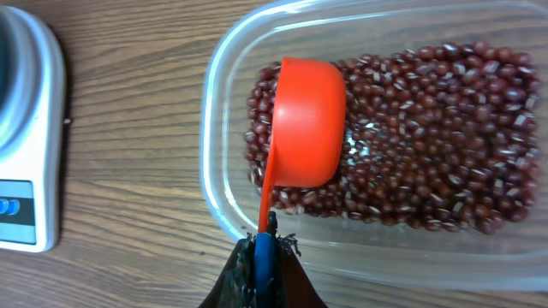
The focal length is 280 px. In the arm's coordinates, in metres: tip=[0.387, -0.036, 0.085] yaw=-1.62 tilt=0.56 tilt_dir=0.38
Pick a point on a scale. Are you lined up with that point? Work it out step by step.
Scale: pixel (31, 56)
Where the gripper would land: (308, 215)
Offset right in the image ≈ -0.227 m
Offset up in the image ≈ 0.123 m
Image right, in the arm's axes = (cos(yaw), sin(yaw)) = (cos(-1.62), sin(-1.62)) = (-0.049, -0.999)
Image up, in the arm's axes = (-sin(yaw), cos(yaw)) = (0.999, -0.049)
Move = offset right × image right + offset up × image up = -0.227 × (-0.049, -0.999) + 0.123 × (0.999, -0.049) = (0.134, 0.221) m
Goal = tip + move = (0.387, -0.036) + (0.134, 0.221) = (0.521, 0.185) m
Length of the move = √(0.134² + 0.221²) = 0.258 m
Lined up (within 0.02 m)? 0.258 ≥ 0.02, so no
